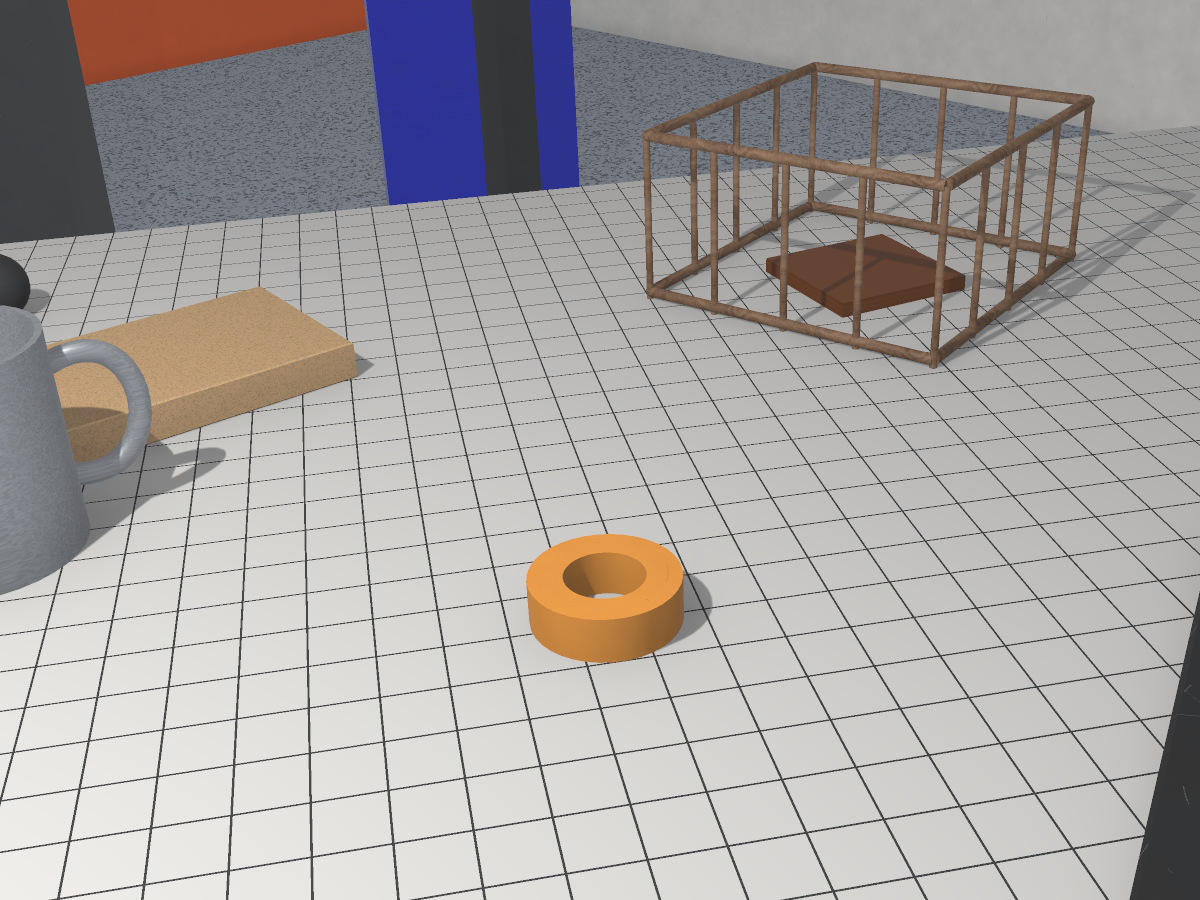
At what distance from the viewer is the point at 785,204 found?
0.753 m

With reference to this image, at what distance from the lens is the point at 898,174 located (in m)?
0.705

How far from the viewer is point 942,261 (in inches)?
27.92

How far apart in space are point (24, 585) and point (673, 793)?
0.966ft

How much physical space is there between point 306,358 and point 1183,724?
0.455m

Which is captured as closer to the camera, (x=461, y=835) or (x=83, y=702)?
(x=461, y=835)

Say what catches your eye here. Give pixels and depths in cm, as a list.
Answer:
- box [202,368]: 72.6 cm
- tile [883,275]: 83.1 cm

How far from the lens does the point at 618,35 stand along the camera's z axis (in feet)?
14.480

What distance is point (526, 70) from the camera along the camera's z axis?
208.0 cm

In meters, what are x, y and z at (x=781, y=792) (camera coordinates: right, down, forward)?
(0.058, 0.110, 0.460)

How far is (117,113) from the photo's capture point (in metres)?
3.808

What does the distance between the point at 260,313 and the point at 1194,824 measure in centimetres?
54.8

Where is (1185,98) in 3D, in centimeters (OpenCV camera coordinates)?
(127.3, -76.4, 310.6)

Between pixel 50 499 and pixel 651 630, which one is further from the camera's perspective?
pixel 50 499

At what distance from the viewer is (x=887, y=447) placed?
663 millimetres

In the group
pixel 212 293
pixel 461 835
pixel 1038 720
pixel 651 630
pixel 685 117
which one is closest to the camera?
pixel 461 835

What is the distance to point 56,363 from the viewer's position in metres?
0.595

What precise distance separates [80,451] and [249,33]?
4.015 metres
